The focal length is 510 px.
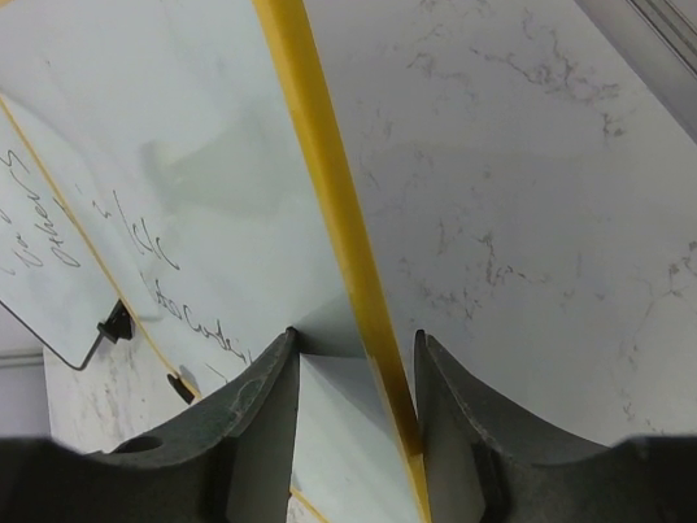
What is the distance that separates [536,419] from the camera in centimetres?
8.5

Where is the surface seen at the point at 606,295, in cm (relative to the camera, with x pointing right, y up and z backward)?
(10.0, -1.3, -19.3)

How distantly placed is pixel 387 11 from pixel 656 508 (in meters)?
0.31

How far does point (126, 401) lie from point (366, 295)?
613 mm

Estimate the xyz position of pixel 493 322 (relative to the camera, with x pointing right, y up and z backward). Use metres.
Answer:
(0.067, -0.028, -0.232)

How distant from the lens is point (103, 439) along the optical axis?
2.336ft

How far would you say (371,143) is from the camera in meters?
0.30

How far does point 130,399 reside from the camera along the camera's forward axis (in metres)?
0.62

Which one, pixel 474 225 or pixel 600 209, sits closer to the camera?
pixel 600 209

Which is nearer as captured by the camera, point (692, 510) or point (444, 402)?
point (692, 510)

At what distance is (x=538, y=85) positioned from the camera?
0.720 ft

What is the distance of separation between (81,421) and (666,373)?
86.2 cm

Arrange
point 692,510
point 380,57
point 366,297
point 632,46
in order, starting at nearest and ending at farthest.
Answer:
point 692,510
point 366,297
point 632,46
point 380,57

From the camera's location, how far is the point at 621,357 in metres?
0.19

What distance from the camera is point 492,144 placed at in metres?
0.24

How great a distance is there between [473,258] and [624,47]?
0.11 metres

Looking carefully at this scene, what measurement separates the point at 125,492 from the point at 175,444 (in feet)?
0.10

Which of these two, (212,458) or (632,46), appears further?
(632,46)

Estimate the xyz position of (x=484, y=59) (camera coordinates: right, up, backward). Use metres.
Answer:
(0.065, 0.097, -0.242)

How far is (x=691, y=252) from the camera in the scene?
0.562 feet

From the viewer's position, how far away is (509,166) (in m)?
0.23

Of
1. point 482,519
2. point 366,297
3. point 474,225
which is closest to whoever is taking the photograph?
point 482,519

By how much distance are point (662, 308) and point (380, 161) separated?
16.8cm
